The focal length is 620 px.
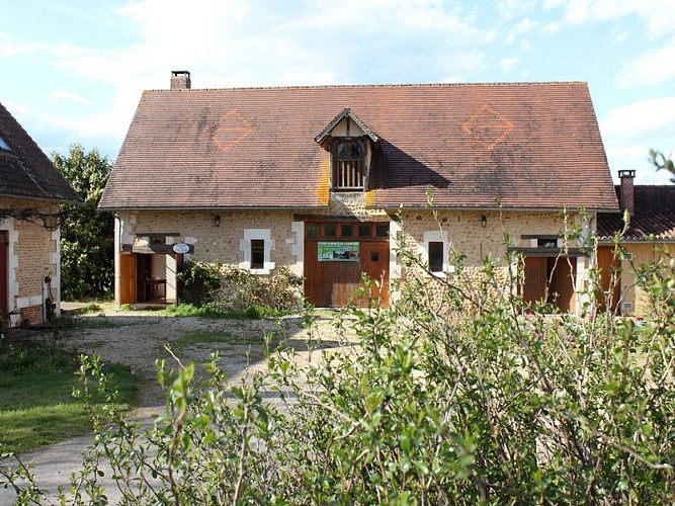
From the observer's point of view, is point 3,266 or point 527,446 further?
point 3,266

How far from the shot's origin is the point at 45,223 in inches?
489

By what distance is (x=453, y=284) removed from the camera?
294cm

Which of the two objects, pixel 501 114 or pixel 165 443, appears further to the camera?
pixel 501 114

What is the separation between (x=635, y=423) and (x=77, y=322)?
12.8m

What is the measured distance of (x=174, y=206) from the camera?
15477 millimetres

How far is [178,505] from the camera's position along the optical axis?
1956 mm

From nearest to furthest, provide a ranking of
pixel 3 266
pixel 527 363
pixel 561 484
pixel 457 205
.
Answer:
1. pixel 561 484
2. pixel 527 363
3. pixel 3 266
4. pixel 457 205

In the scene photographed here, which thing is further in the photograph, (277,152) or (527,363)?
(277,152)

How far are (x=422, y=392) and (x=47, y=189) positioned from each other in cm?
1204

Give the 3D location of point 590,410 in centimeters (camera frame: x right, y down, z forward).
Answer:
(112, 70, 277)

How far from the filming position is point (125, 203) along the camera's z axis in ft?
51.6

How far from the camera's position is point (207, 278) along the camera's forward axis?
15.5 m

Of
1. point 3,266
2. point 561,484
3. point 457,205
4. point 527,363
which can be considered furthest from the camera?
point 457,205

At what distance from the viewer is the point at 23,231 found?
12.1 m

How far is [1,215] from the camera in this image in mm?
11180

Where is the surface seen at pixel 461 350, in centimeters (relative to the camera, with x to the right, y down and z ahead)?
(53, 42, 266)

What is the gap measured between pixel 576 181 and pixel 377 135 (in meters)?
5.11

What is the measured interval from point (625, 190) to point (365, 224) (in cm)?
667

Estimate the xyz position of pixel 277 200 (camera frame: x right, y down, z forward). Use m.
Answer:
(-1.47, -1.29, 15.36)

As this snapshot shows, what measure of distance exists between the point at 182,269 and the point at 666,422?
1414cm

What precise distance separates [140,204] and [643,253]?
12.2m

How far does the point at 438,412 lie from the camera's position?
2.07 m
